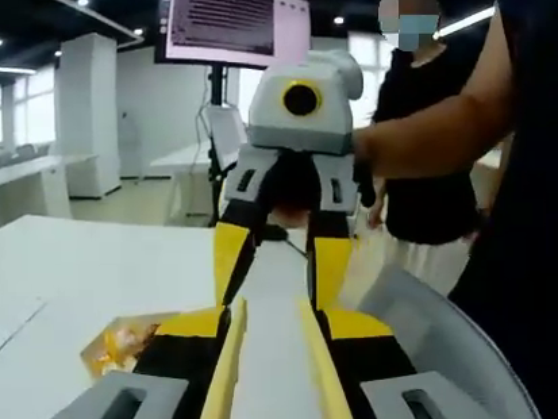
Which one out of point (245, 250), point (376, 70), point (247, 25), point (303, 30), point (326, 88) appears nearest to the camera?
point (245, 250)

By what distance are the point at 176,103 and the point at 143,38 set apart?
4.482ft

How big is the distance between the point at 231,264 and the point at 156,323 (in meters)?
0.376

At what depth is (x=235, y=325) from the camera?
9.9 cm

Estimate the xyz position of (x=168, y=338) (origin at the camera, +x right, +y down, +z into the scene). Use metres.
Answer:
(-0.035, 0.042, 0.080)

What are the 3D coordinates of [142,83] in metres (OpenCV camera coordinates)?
(-2.371, -2.162, 4.202)

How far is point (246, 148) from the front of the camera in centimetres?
21.8

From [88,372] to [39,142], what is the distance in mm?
5517

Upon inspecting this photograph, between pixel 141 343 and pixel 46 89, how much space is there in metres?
5.670

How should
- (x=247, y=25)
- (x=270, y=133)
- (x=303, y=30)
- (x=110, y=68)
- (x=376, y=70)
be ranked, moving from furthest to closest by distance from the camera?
(x=376, y=70)
(x=110, y=68)
(x=303, y=30)
(x=247, y=25)
(x=270, y=133)

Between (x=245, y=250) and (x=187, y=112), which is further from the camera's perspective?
(x=187, y=112)

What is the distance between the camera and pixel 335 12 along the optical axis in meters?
3.635

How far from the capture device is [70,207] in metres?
3.304

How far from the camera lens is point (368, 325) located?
0.301 feet

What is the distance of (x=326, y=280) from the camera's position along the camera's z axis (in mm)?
138

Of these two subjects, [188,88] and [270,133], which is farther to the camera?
[188,88]

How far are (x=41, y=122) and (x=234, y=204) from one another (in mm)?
5767

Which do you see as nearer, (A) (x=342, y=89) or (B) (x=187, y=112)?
(A) (x=342, y=89)

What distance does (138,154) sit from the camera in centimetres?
455.6

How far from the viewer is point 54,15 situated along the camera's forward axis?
2.364 metres

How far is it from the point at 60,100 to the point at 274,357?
4.818 meters

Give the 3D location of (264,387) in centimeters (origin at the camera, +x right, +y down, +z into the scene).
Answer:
(-1.9, 25.0, 34.5)

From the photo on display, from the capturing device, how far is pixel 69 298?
476mm
